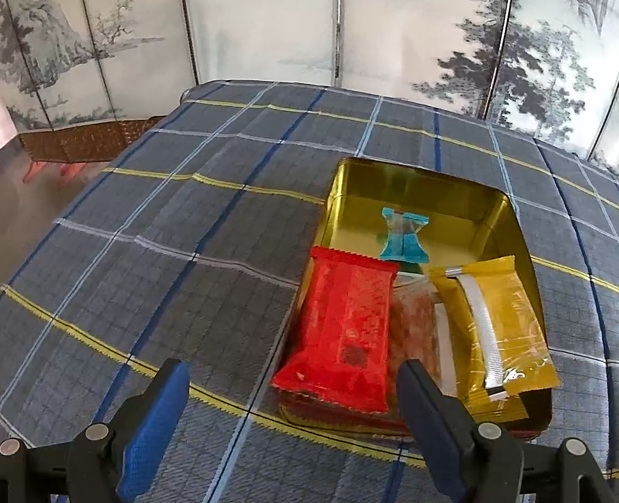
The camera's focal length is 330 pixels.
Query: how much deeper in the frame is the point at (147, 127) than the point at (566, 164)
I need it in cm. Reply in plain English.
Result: Close to 79.9 cm.
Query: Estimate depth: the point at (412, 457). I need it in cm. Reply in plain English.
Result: 17.6 cm.
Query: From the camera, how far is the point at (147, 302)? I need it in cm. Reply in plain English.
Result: Depth: 25.2 cm.
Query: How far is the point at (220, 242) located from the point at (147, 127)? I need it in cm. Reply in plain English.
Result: Looks like 125.8 cm.
